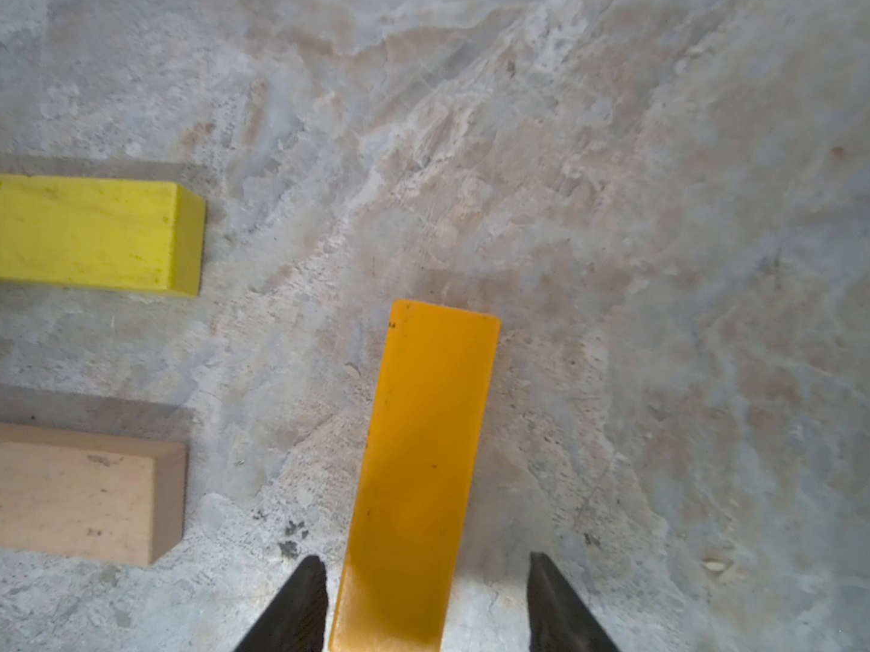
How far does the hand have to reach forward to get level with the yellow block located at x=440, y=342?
Roughly 31 millimeters.

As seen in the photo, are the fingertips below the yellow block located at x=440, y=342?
Yes.

